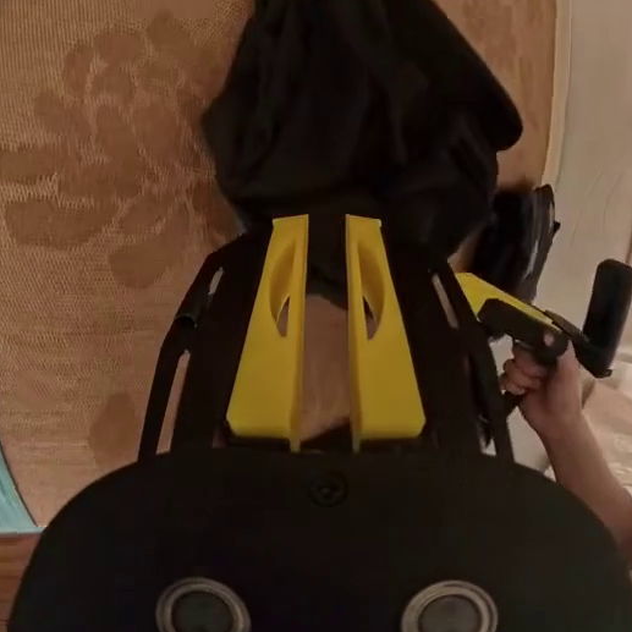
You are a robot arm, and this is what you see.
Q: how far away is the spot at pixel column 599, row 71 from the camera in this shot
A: 0.578 m
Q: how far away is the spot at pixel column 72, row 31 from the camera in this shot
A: 0.117 m
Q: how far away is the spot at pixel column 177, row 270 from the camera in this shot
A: 0.225 m
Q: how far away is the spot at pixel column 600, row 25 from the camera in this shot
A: 0.513 m
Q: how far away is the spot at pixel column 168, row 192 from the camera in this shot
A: 0.199 m
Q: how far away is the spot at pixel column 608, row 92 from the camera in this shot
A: 0.587 m
